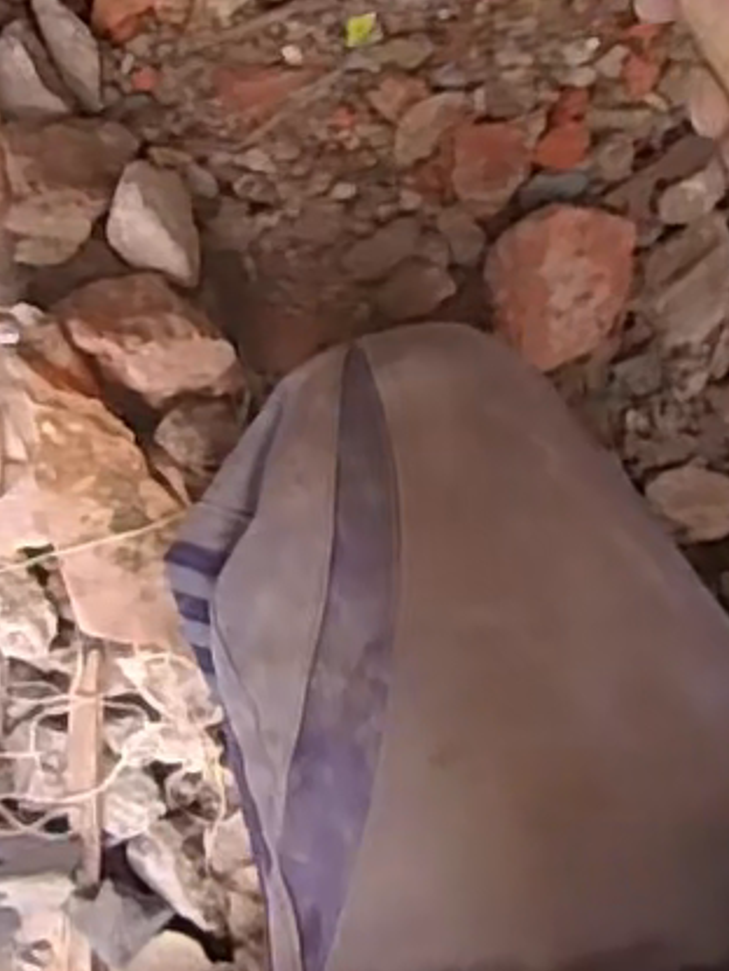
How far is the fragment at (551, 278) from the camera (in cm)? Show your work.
Opposite edges: (557, 204), (557, 369)
True size ~ 7.6 cm
Apparent size = 369 - 204 = 165 px
Focal length ~ 1380 px
Depth = focal length * true size / apparent size = 1380 * 7.6 / 165 = 63.6 cm
